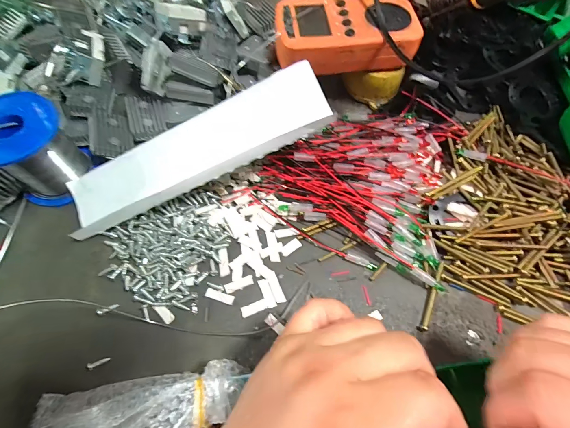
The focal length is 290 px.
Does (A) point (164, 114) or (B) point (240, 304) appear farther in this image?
(A) point (164, 114)

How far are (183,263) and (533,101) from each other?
37.7cm

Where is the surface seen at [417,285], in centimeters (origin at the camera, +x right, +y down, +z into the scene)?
(10.6, 5.7, 23.5)

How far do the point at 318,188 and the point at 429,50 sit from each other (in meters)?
0.231

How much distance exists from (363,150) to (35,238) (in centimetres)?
28.4

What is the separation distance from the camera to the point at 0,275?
8.82 inches

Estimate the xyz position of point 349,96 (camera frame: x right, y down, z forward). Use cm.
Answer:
(7.0, -12.6, 31.7)

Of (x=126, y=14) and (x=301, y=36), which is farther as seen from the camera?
(x=126, y=14)

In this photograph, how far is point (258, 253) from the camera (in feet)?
0.788

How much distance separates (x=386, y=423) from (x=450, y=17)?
16.04 inches

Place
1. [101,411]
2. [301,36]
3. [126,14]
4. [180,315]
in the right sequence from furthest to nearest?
[126,14] → [301,36] → [180,315] → [101,411]

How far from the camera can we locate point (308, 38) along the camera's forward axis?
0.253 meters

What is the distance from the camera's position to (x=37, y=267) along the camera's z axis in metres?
0.229

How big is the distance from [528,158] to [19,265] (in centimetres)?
44.2

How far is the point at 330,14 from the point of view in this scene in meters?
0.266

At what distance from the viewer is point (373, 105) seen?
30.6 cm

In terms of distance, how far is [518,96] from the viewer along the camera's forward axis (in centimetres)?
30.3

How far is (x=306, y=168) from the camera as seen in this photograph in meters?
0.264

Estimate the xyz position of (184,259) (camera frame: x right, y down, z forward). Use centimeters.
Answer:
(-7.9, 3.6, 23.2)

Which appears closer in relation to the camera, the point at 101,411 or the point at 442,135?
the point at 101,411

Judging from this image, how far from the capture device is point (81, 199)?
25.2cm

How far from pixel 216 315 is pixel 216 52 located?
23.9 cm

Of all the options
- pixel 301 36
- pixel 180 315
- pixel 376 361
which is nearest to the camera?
pixel 376 361
